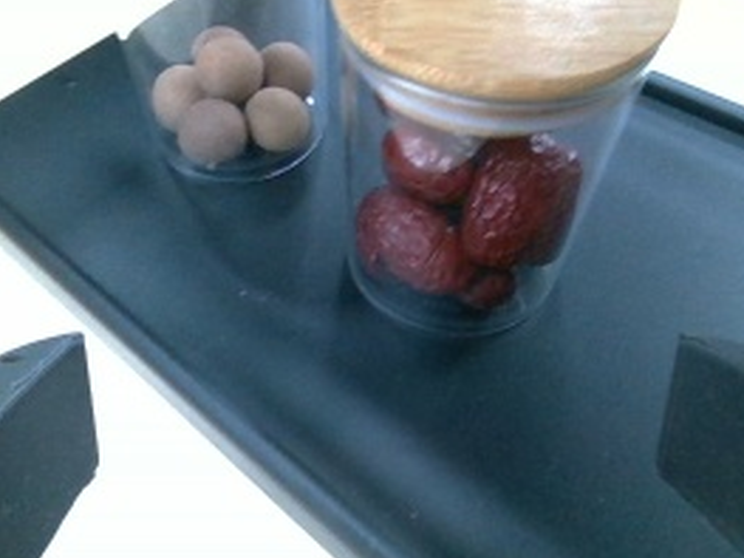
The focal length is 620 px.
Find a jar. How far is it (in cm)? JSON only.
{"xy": [227, 52], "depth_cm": 17.2}
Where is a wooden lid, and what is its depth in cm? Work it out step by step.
Location: (527, 41)
Endpoints: (352, 39), (660, 39)
Apparent size = 660 − 352 = 308 px
Actual size ≈ 5.4 cm
Depth = focal length × actual size / apparent size = 620 × 5.4 / 308 = 10.9 cm
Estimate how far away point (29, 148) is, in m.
0.229
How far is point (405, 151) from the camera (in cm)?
13.5
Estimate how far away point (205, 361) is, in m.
0.177
